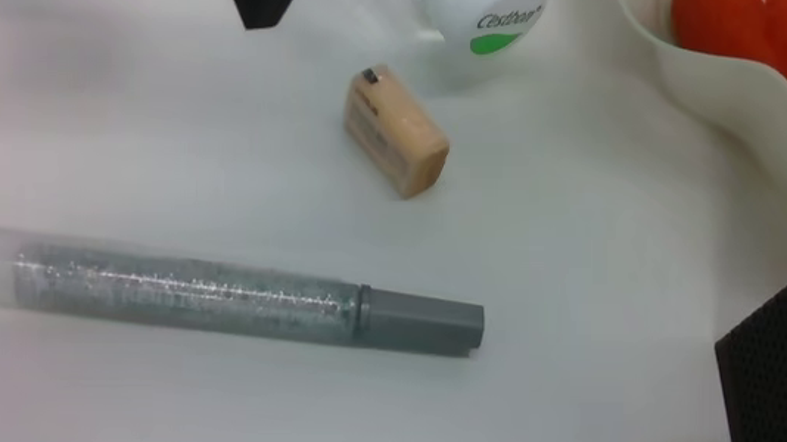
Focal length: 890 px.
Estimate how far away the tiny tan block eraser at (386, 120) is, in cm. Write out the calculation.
Physical span ~ 3.6 cm
Edge pixels: (352, 79), (436, 180)
Span in the image = sqrt((436 - 352)**2 + (180 - 79)**2) = 131 px
Depth = focal length * physical span / span in the image = 890 * 3.6 / 131 = 24.5 cm
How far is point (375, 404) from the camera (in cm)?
22.0
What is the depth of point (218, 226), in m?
0.235
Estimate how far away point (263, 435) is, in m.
0.210
